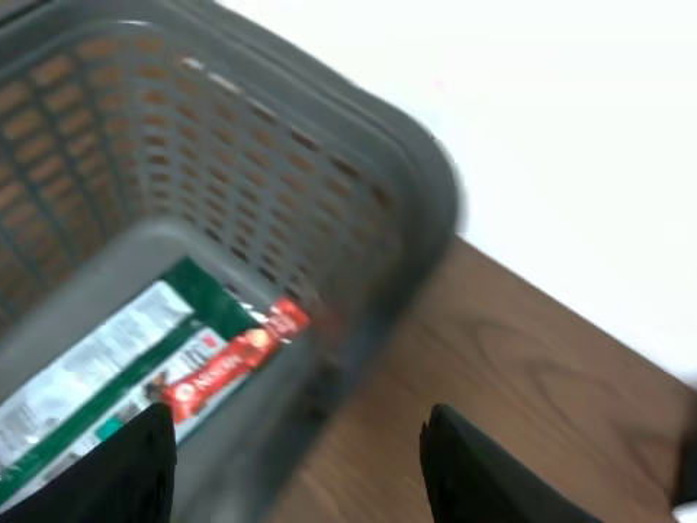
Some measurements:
In image terms, the vertical direction the basket at [90, 140] must move to reach the green packet at [80, 398] is down.
Centring the basket at [90, 140] horizontally in the photo means moving it to the right.
To line up with the gripper, the green packet at [80, 398] must be moved to the right in this image.
